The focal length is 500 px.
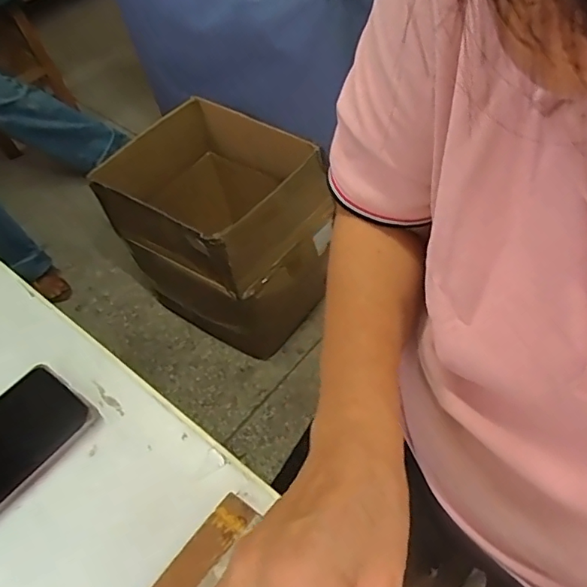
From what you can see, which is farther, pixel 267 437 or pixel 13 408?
pixel 267 437

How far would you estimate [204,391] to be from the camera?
1309mm

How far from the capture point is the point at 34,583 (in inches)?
13.70

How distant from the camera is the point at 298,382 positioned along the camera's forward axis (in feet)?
4.190

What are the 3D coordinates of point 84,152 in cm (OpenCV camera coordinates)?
(-71.2, -48.7, 187.5)

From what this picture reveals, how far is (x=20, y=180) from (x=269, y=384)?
1.055m

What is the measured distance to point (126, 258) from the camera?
1732 millimetres

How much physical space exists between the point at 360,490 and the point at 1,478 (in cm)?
29.9

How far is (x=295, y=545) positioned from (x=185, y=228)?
0.878 metres

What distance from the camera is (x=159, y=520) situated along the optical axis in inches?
14.39

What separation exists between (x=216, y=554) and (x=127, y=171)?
3.428ft

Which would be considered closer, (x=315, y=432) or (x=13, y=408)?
(x=315, y=432)

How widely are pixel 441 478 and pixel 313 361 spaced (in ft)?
3.151

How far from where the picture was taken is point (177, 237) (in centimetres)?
103.3

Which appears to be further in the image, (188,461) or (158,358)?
(158,358)

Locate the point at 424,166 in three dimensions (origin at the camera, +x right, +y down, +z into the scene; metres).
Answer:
(0.073, -0.070, 0.272)

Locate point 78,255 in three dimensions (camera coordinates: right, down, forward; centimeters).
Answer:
(-65.5, -11.7, 167.1)

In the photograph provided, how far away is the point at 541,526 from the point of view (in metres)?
0.293

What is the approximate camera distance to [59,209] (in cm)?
162.9

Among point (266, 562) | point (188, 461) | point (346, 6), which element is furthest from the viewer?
point (346, 6)

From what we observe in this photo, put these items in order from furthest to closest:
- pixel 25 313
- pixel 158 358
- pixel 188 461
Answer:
pixel 158 358, pixel 25 313, pixel 188 461

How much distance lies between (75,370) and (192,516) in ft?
0.534

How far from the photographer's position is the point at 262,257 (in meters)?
1.126
